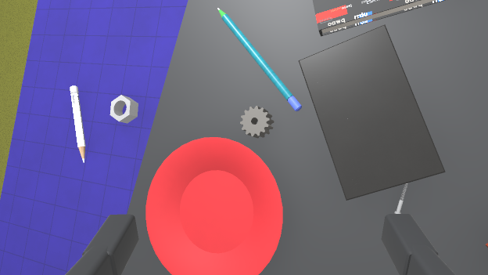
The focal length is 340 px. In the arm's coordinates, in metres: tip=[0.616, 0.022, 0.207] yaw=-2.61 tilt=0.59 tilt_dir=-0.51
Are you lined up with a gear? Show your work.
Gear: at (252, 121)
Spot straight below the gripper: (331, 194)
Offset right in the picture ~ -0.070 m
Offset up in the picture ~ 0.067 m
Picture right, in the arm's axes = (cos(yaw), sin(yaw)) = (cos(-2.61), sin(-2.61)) = (-0.862, -0.507)
Picture up, in the arm's axes = (-sin(yaw), cos(yaw)) = (0.507, -0.862)
Move = offset right * picture right + offset up * picture up = -0.070 * (-0.862, -0.507) + 0.067 * (0.507, -0.862) = (0.094, -0.022) m
Target = tip + move = (0.616, 0.022) + (0.094, -0.022) = (0.710, 0.000) m
Distance to move = sqrt(0.094**2 + (-0.022)**2) = 0.097 m
Lined up (within 0.02 m)? 0.097 >= 0.02, so no
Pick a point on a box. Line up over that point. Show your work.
Box: at (369, 115)
Spot straight below the gripper: (331, 194)
Offset right in the picture ~ 0.034 m
Offset up in the picture ~ 0.059 m
Picture right, in the arm's axes = (cos(yaw), sin(yaw)) = (cos(-2.61), sin(-2.61)) = (-0.862, -0.507)
Picture up, in the arm's axes = (-sin(yaw), cos(yaw)) = (0.507, -0.862)
Move = offset right * picture right + offset up * picture up = 0.034 * (-0.862, -0.507) + 0.059 * (0.507, -0.862) = (0.001, -0.068) m
Target = tip + move = (0.616, 0.022) + (0.001, -0.068) = (0.617, -0.046) m
Distance to move = sqrt(0.001**2 + (-0.068)**2) = 0.068 m
Already lined up (within 0.02 m)? 0.068 >= 0.02, so no
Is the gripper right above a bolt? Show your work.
Bolt: at (401, 200)
Spot straight below the gripper: (331, 194)
Offset right in the picture ~ 0.057 m
Offset up in the picture ~ -0.003 m
Picture right, in the arm's axes = (cos(yaw), sin(yaw)) = (cos(-2.61), sin(-2.61)) = (-0.862, -0.507)
Picture up, in the arm's axes = (-sin(yaw), cos(yaw)) = (0.507, -0.862)
Move = offset right * picture right + offset up * picture up = 0.057 * (-0.862, -0.507) + (-0.003) * (0.507, -0.862) = (-0.051, -0.026) m
Target = tip + move = (0.616, 0.022) + (-0.051, -0.026) = (0.565, -0.004) m
Distance to move = sqrt((-0.051)**2 + (-0.026)**2) = 0.057 m
Lined up (within 0.02 m)? 0.057 >= 0.02, so no
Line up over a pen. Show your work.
Pen: at (260, 62)
Spot straight below the gripper: (331, 194)
Offset right in the picture ~ -0.062 m
Offset up in the picture ~ 0.125 m
Picture right, in the arm's axes = (cos(yaw), sin(yaw)) = (cos(-2.61), sin(-2.61)) = (-0.862, -0.507)
Picture up, in the arm's axes = (-sin(yaw), cos(yaw)) = (0.507, -0.862)
Move = offset right * picture right + offset up * picture up = -0.062 * (-0.862, -0.507) + 0.125 * (0.507, -0.862) = (0.117, -0.076) m
Target = tip + move = (0.616, 0.022) + (0.117, -0.076) = (0.733, -0.054) m
Distance to move = sqrt(0.117**2 + (-0.076)**2) = 0.140 m
Already lined up (within 0.02 m)? 0.140 >= 0.02, so no
